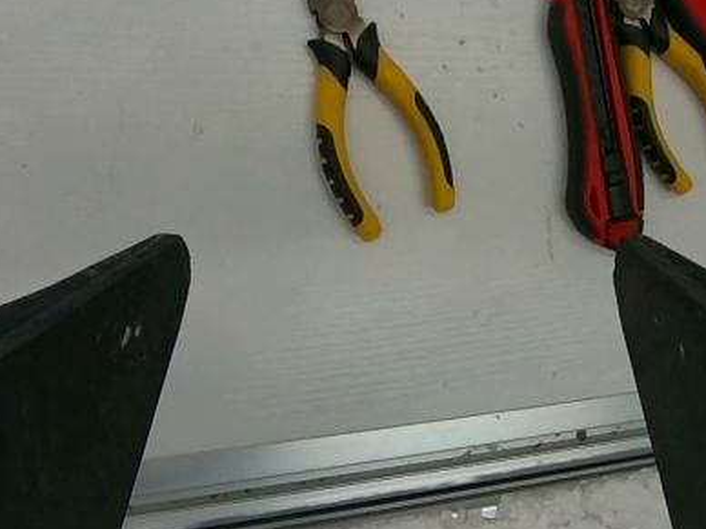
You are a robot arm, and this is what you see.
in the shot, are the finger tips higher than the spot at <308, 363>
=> Yes.
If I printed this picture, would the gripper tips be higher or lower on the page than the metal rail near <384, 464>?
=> The gripper tips are higher in the picture.
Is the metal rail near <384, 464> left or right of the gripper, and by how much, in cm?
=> Estimate: 1.4 cm left.
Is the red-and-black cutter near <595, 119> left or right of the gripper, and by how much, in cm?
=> Estimate: 9.1 cm right.
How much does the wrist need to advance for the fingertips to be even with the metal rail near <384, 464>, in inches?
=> About 0.9 in.
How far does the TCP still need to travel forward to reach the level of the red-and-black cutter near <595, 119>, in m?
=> Estimated 0.166 m.
